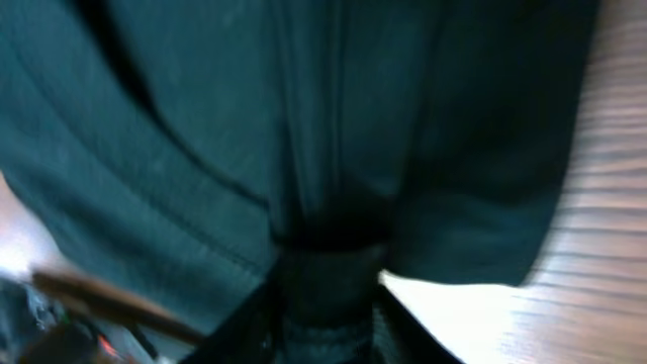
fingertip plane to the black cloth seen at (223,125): 0.065 metres.
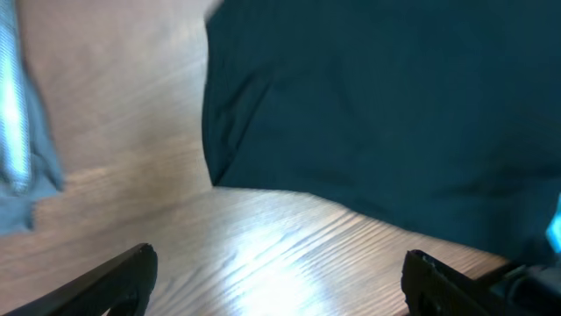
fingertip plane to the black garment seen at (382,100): 0.318 metres.
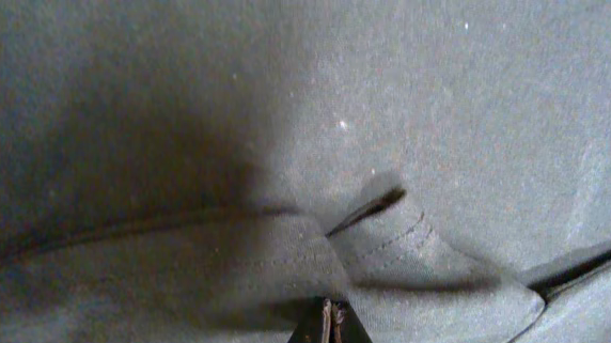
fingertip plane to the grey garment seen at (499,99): 0.058 metres.
